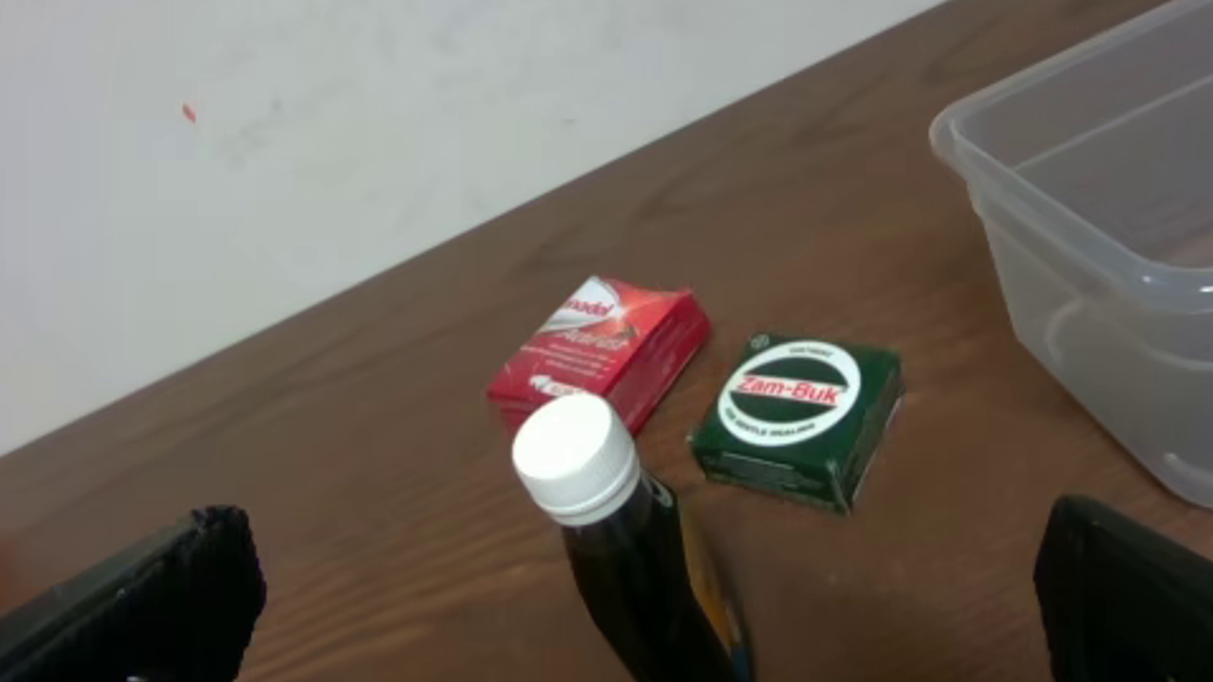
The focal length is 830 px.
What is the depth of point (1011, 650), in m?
0.238
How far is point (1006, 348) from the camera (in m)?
0.331
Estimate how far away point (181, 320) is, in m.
0.650
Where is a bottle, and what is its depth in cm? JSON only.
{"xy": [663, 614], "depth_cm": 22.4}
